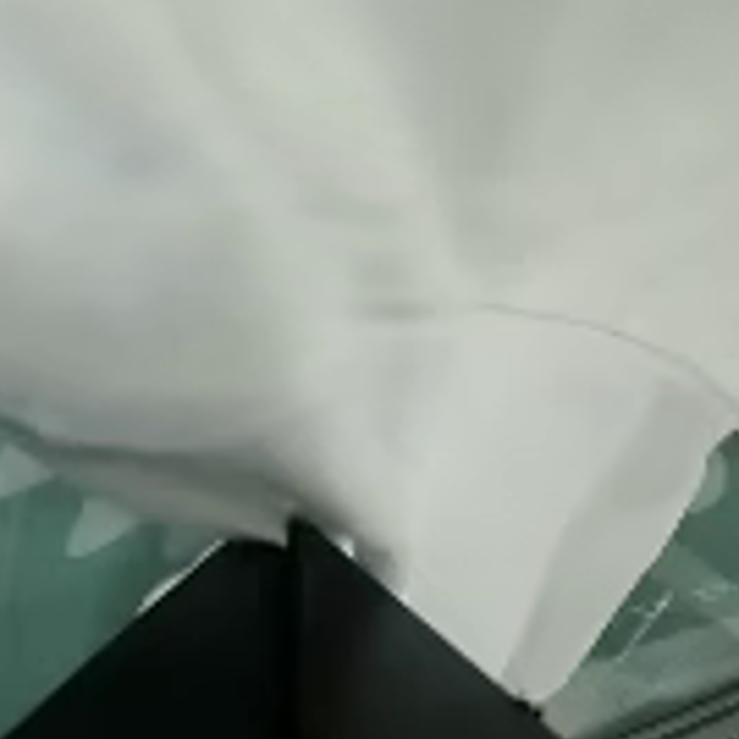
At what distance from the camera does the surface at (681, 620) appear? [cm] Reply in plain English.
From the viewpoint of this photo, the surface at (681, 620) is 40.0 centimetres away.
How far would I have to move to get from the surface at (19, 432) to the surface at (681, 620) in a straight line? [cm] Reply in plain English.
In the real scene, the surface at (19, 432) and the surface at (681, 620) are separated by 28.0 centimetres, point to point.
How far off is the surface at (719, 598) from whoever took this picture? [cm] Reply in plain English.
Seen from the camera, the surface at (719, 598) lies at a depth of 41.0 centimetres.
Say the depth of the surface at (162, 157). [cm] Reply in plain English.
The surface at (162, 157) appears at a camera distance of 14.9 centimetres.
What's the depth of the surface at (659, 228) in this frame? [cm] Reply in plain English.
The distance from the camera to the surface at (659, 228) is 23.2 centimetres.
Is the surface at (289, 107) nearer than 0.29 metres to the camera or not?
yes
